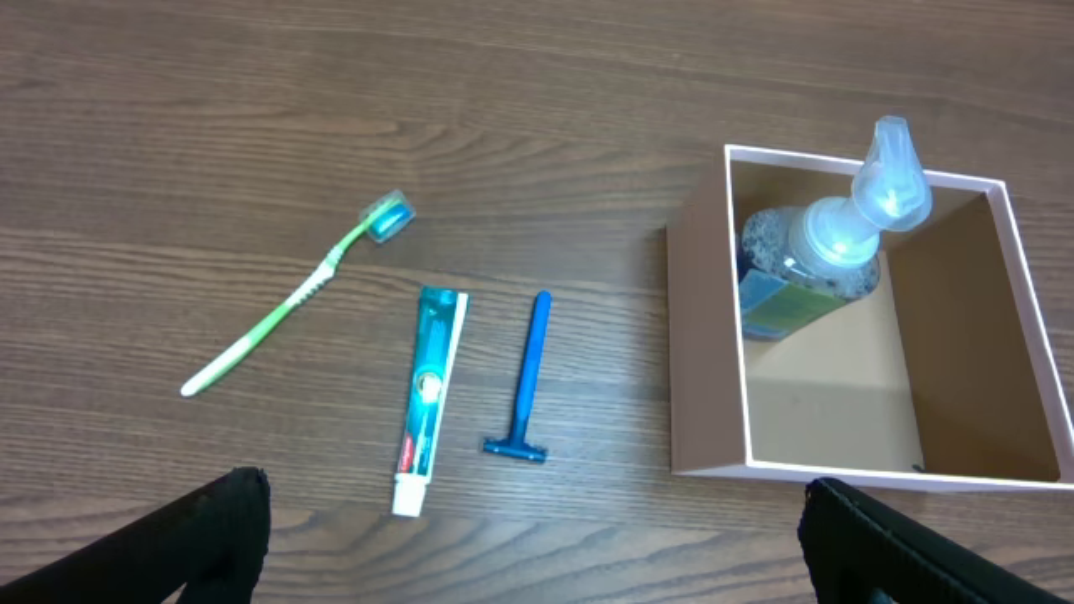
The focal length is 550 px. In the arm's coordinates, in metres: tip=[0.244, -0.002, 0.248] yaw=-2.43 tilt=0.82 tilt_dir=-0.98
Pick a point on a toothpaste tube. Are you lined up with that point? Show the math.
Toothpaste tube: at (430, 398)
Spot straight below the gripper: (479, 504)
Offset right in the picture ≈ -0.033 m
Offset up in the picture ≈ 0.061 m
Picture right, in the arm's axes = (cos(yaw), sin(yaw)) = (cos(-2.43), sin(-2.43)) = (-0.757, -0.653)
Picture up, in the arm's axes = (-sin(yaw), cos(yaw)) = (0.653, -0.757)
Move = offset right × picture right + offset up × picture up = -0.033 × (-0.757, -0.653) + 0.061 × (0.653, -0.757) = (0.065, -0.025) m
Goal = tip + move = (0.244, -0.002) + (0.065, -0.025) = (0.309, -0.027) m
Length of the move = √(0.065² + (-0.025)²) = 0.070 m
Lined up (within 0.02 m)? 0.070 ≥ 0.02, so no
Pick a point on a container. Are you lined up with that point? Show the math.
Container: at (709, 363)
Spot straight below the gripper: (479, 504)
Offset right in the picture ≈ 0.125 m
Offset up in the picture ≈ 0.077 m
Picture right, in the arm's axes = (cos(yaw), sin(yaw)) = (cos(-2.43), sin(-2.43)) = (-0.757, -0.653)
Picture up, in the arm's axes = (-sin(yaw), cos(yaw)) = (0.653, -0.757)
Move = offset right × picture right + offset up × picture up = 0.125 × (-0.757, -0.653) + 0.077 × (0.653, -0.757) = (-0.044, -0.140) m
Goal = tip + move = (0.244, -0.002) + (-0.044, -0.140) = (0.200, -0.142) m
Length of the move = √((-0.044)² + (-0.140)²) = 0.147 m
Lined up (within 0.02 m)? 0.147 ≥ 0.02, so no
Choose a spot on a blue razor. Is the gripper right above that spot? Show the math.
Blue razor: at (529, 378)
Spot straight below the gripper: (479, 504)
Offset right in the picture ≈ 0.028 m
Offset up in the picture ≈ 0.076 m
Picture right, in the arm's axes = (cos(yaw), sin(yaw)) = (cos(-2.43), sin(-2.43)) = (-0.757, -0.653)
Picture up, in the arm's axes = (-sin(yaw), cos(yaw)) = (0.653, -0.757)
Move = offset right × picture right + offset up × picture up = 0.028 × (-0.757, -0.653) + 0.076 × (0.653, -0.757) = (0.028, -0.076) m
Goal = tip + move = (0.244, -0.002) + (0.028, -0.076) = (0.272, -0.078) m
Length of the move = √(0.028² + (-0.076)²) = 0.081 m
Lined up (within 0.02 m)? 0.081 ≥ 0.02, so no
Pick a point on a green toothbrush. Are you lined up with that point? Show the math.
Green toothbrush: at (301, 294)
Spot straight below the gripper: (479, 504)
Offset right in the picture ≈ -0.123 m
Offset up in the picture ≈ 0.128 m
Picture right, in the arm's axes = (cos(yaw), sin(yaw)) = (cos(-2.43), sin(-2.43)) = (-0.757, -0.653)
Picture up, in the arm's axes = (-sin(yaw), cos(yaw)) = (0.653, -0.757)
Move = offset right × picture right + offset up × picture up = -0.123 × (-0.757, -0.653) + 0.128 × (0.653, -0.757) = (0.177, -0.017) m
Goal = tip + move = (0.244, -0.002) + (0.177, -0.017) = (0.421, -0.019) m
Length of the move = √(0.177² + (-0.017)²) = 0.178 m
Lined up (within 0.02 m)? 0.178 ≥ 0.02, so no
